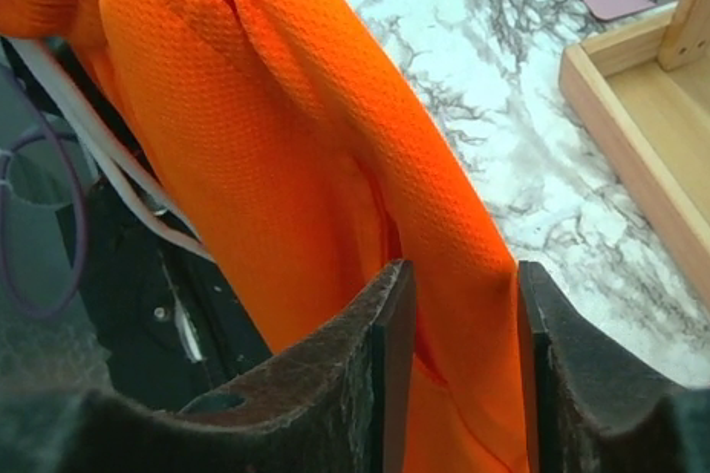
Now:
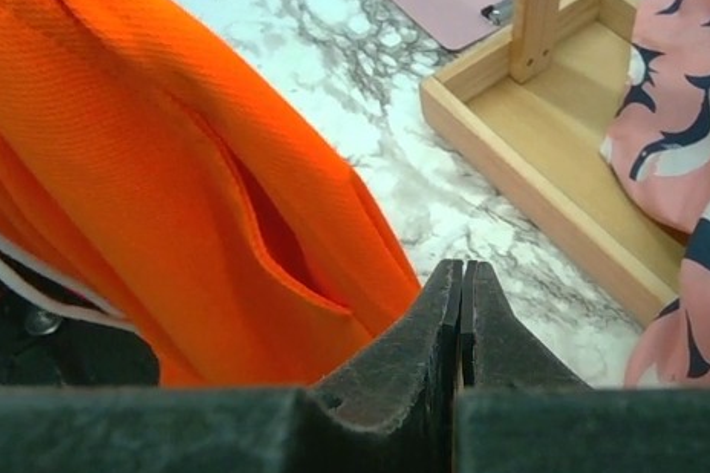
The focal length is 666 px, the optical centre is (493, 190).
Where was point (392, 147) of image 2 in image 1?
[519, 108]
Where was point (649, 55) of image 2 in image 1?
out of view
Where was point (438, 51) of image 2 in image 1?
[586, 16]
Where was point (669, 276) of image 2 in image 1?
out of view
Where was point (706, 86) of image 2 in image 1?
out of view
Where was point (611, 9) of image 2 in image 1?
out of view
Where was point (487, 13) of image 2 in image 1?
out of view
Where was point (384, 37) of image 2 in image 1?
out of view
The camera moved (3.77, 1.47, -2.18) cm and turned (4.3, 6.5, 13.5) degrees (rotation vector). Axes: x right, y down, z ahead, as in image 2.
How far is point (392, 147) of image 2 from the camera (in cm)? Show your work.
Match in image 1: (519, 108)
Lens distortion: small
Corrected for the turn = (519, 108) rotated by (-4.3, -6.5, -13.5) degrees = (430, 163)
Shift in x = 430 - 392 = 38 px
Pixels from centre = 430 - 493 = -63 px
Depth = (focal length * move right - pixels from centre * move ahead) / shift = (666 * 3.77 - (-63) * (-2.18)) / 38 = (2510.82 - 137.34) / 38 = 2373.48 / 38 = 62.5 cm
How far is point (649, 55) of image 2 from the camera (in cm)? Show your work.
Match in image 1: out of view, so can't triangulate
Estimated depth: about 63.6 cm
